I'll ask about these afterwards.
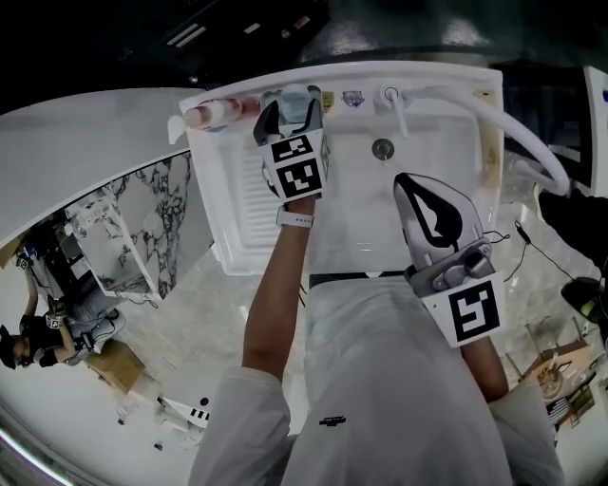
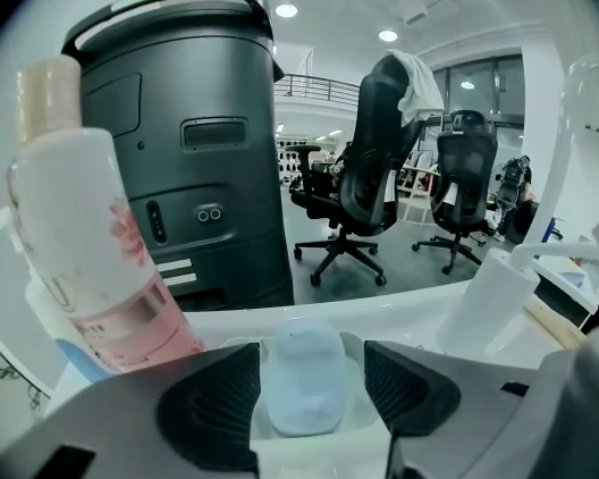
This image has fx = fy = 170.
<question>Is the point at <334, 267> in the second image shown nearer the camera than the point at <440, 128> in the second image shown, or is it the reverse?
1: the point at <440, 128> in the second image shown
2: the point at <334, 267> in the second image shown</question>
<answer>2</answer>
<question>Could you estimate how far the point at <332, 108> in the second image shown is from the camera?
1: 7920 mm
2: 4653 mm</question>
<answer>2</answer>
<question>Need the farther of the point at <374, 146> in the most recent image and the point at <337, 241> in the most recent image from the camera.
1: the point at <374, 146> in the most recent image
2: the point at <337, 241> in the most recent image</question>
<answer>2</answer>
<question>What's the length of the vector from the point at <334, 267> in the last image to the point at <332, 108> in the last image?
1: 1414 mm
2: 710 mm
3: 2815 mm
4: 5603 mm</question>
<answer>4</answer>
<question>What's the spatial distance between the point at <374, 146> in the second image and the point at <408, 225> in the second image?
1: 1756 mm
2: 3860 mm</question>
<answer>1</answer>
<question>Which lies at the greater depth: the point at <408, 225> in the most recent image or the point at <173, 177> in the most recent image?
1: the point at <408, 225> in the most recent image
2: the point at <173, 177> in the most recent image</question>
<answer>1</answer>
